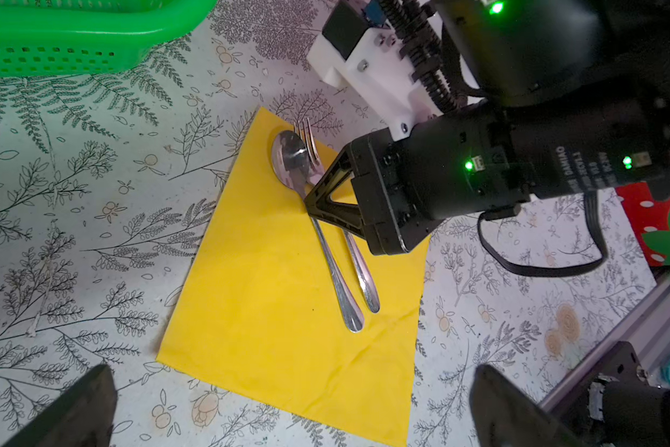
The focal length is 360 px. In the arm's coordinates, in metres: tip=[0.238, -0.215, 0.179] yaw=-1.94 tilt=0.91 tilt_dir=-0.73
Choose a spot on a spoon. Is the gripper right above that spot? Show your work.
Spoon: at (289, 157)
Spot straight below the gripper: (185, 350)
Error right in the image ~ 0.068 m
Error up in the image ~ 0.136 m
Image right, in the arm's axes = (cos(yaw), sin(yaw)) = (cos(-1.94), sin(-1.94)) = (-0.361, -0.933)
Image up, in the arm's axes = (-sin(yaw), cos(yaw)) = (0.933, -0.361)
Move = error right * image right + error up * image up = 0.068 * (-0.361, -0.933) + 0.136 * (0.933, -0.361) = (0.102, -0.113) m
Target = tip + move = (0.238, -0.215) + (0.102, -0.113) = (0.340, -0.328) m
Length of the move = sqrt(0.102**2 + (-0.113)**2) = 0.152 m
Lined up (within 0.02 m)? 0.152 >= 0.02, so no
